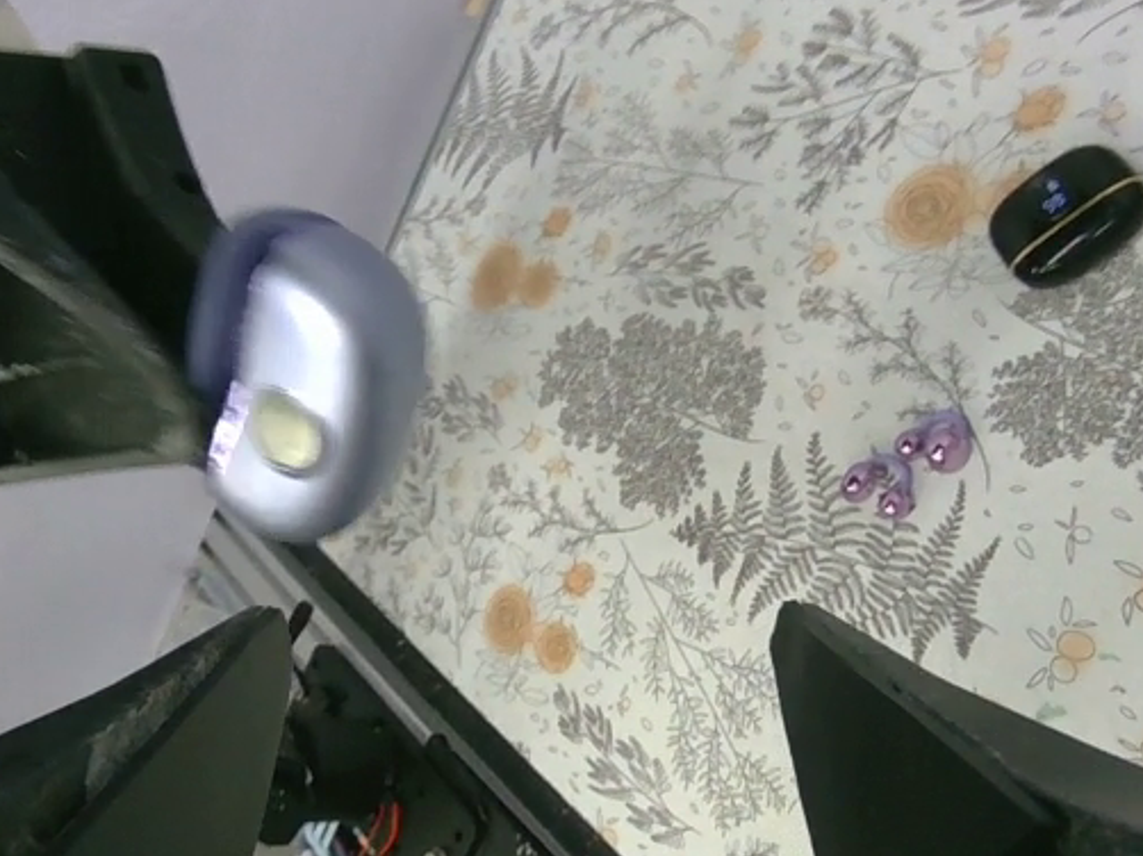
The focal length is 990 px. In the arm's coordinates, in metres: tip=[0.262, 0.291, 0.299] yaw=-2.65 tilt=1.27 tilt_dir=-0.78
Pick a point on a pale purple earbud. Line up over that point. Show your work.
Pale purple earbud: pixel (939, 440)
Where the gripper would land: (1098, 718)
Gap right in the picture: about -0.040 m
Gap up in the picture: about 0.112 m
Picture right, in the arm's axes = (cos(yaw), sin(yaw)) = (cos(-2.65), sin(-2.65)) = (-0.882, -0.472)
Picture up, in the arm's axes = (-sin(yaw), cos(yaw)) = (0.472, -0.882)
Move = gap right * picture right + gap up * picture up = -0.040 * (-0.882, -0.472) + 0.112 * (0.472, -0.882) = (0.088, -0.080) m
New position = tip + move = (0.262, 0.291) + (0.088, -0.080) = (0.350, 0.211) m
Length of the move = sqrt(0.088^2 + (-0.080)^2) = 0.119 m
Lined up before the move (within 0.02 m)? 0.119 >= 0.02, so no
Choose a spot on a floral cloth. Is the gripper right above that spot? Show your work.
Floral cloth: pixel (750, 126)
Where the gripper would land: (1098, 718)
Gap right in the picture: about -0.118 m
Gap up in the picture: about 0.306 m
Picture right, in the arm's axes = (cos(yaw), sin(yaw)) = (cos(-2.65), sin(-2.65)) = (-0.882, -0.472)
Picture up, in the arm's axes = (-sin(yaw), cos(yaw)) = (0.472, -0.882)
Move = gap right * picture right + gap up * picture up = -0.118 * (-0.882, -0.472) + 0.306 * (0.472, -0.882) = (0.249, -0.214) m
New position = tip + move = (0.262, 0.291) + (0.249, -0.214) = (0.511, 0.077) m
Length of the move = sqrt(0.249^2 + (-0.214)^2) = 0.328 m
Lined up (within 0.02 m)? 0.328 >= 0.02, so no
